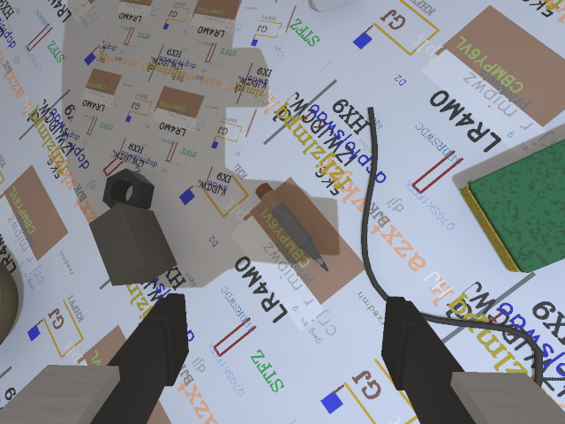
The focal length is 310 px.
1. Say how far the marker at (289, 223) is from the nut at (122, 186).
0.175 metres
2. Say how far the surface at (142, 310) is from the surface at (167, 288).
0.032 metres
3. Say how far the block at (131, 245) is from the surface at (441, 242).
0.242 metres
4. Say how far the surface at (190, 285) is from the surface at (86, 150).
0.192 metres
